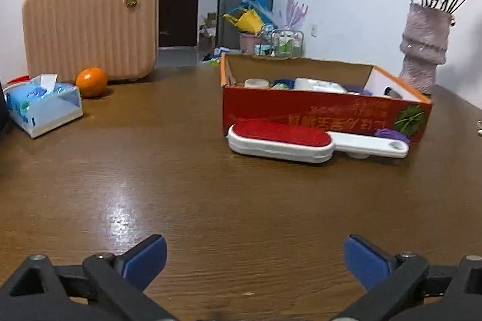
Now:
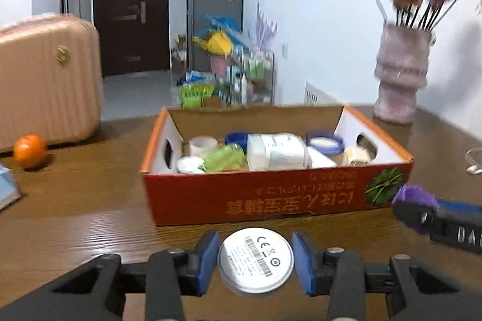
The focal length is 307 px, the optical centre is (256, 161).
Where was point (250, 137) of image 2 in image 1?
[298, 79]
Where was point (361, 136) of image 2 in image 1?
[388, 88]
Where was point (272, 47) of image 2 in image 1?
[302, 27]
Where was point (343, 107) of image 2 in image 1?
[373, 66]
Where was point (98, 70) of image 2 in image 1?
[157, 19]
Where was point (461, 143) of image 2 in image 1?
[474, 115]
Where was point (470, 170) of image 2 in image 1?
[481, 132]
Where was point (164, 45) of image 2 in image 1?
[193, 22]
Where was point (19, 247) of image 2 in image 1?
[88, 147]
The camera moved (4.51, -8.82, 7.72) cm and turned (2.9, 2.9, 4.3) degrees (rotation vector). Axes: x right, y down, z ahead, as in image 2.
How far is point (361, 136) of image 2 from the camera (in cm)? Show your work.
Same point in image 1: (388, 88)
Lens distortion: too large to triangulate
Depth by eye: about 49.6 cm
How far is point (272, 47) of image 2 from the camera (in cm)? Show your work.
Same point in image 1: (302, 27)
Lens distortion: too large to triangulate
Depth by eye: about 216.9 cm
